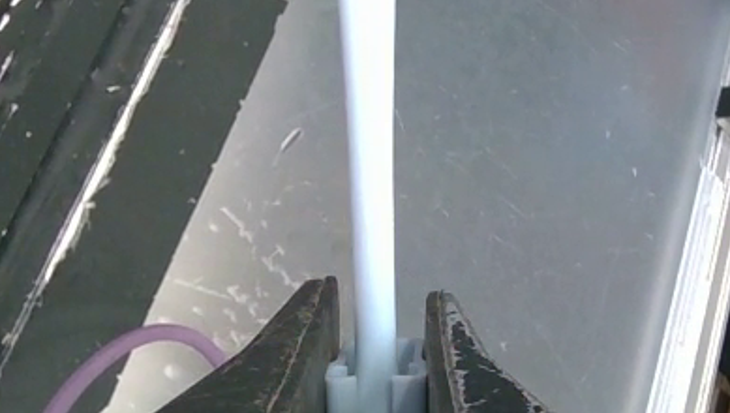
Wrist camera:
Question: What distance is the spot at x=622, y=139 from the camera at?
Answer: 589mm.

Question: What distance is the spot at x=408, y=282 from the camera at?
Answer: 463mm.

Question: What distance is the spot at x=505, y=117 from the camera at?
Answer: 513mm.

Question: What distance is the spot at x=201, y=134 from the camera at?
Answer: 388mm.

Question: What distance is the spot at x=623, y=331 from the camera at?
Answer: 591mm.

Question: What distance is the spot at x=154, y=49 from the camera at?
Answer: 376mm.

